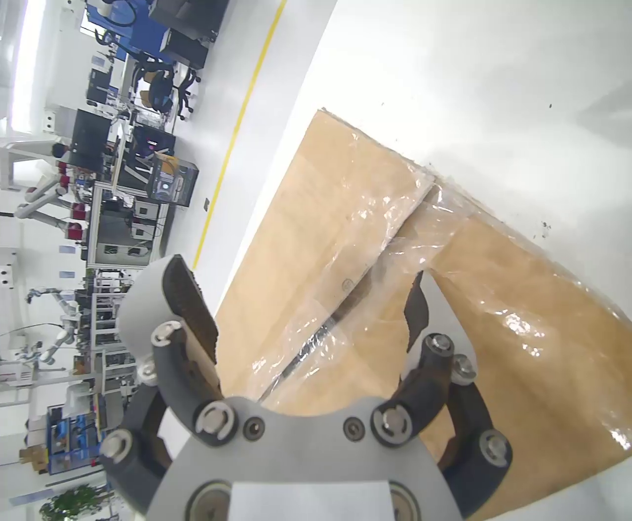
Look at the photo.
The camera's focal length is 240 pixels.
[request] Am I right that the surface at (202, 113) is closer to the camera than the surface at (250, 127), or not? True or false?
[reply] False
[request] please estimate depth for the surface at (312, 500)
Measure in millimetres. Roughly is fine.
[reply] 45
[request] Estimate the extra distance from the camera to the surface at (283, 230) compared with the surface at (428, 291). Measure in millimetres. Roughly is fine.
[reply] 96
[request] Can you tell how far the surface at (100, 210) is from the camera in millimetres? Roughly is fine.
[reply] 2745
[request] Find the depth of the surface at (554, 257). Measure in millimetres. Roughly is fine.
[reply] 191
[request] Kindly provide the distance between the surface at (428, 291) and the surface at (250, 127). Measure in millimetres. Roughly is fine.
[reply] 2048
